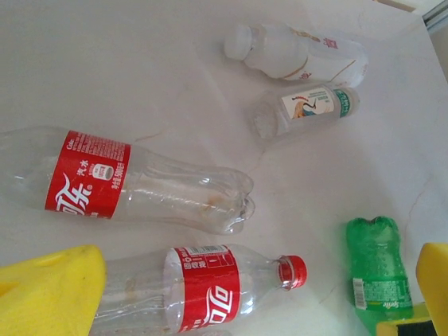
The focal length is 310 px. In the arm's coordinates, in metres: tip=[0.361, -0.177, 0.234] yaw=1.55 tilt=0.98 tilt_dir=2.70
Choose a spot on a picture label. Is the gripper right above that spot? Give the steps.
Picture label: at (306, 109)
Spot straight below the gripper: (137, 274)
Error right in the image ≈ 0.152 m
Error up in the image ≈ 0.171 m
Image right, in the arm's axes = (cos(yaw), sin(yaw)) = (cos(1.55), sin(1.55)) = (0.021, 1.000)
Image up, in the arm's axes = (-sin(yaw), cos(yaw)) = (-1.000, 0.021)
Move = error right * image right + error up * image up = 0.152 * (0.021, 1.000) + 0.171 * (-1.000, 0.021) = (-0.168, 0.156) m
Goal = tip + move = (0.361, -0.177) + (-0.168, 0.156) = (0.193, -0.021) m
Distance to move = sqrt((-0.168)^2 + 0.156^2) = 0.229 m
Lined up (within 0.02 m)? 0.229 >= 0.02, so no
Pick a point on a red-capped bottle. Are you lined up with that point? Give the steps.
Red-capped bottle: at (203, 288)
Spot straight below the gripper: (137, 274)
Error right in the image ≈ 0.043 m
Error up in the image ≈ -0.010 m
Image right, in the arm's axes = (cos(yaw), sin(yaw)) = (cos(1.55), sin(1.55)) = (0.021, 1.000)
Image up, in the arm's axes = (-sin(yaw), cos(yaw)) = (-1.000, 0.021)
Move = error right * image right + error up * image up = 0.043 * (0.021, 1.000) + (-0.010) * (-1.000, 0.021) = (0.011, 0.043) m
Goal = tip + move = (0.361, -0.177) + (0.011, 0.043) = (0.372, -0.134) m
Distance to move = sqrt(0.011^2 + 0.043^2) = 0.044 m
Lined up (within 0.02 m)? 0.044 >= 0.02, so no
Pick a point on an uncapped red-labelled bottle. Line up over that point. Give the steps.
Uncapped red-labelled bottle: at (87, 185)
Spot straight below the gripper: (137, 274)
Error right in the image ≈ -0.047 m
Error up in the image ≈ 0.058 m
Image right, in the arm's axes = (cos(yaw), sin(yaw)) = (cos(1.55), sin(1.55)) = (0.021, 1.000)
Image up, in the arm's axes = (-sin(yaw), cos(yaw)) = (-1.000, 0.021)
Move = error right * image right + error up * image up = -0.047 * (0.021, 1.000) + 0.058 * (-1.000, 0.021) = (-0.059, -0.046) m
Goal = tip + move = (0.361, -0.177) + (-0.059, -0.046) = (0.302, -0.223) m
Distance to move = sqrt((-0.059)^2 + (-0.046)^2) = 0.075 m
Lined up before the move (within 0.02 m)? 0.075 >= 0.02, so no
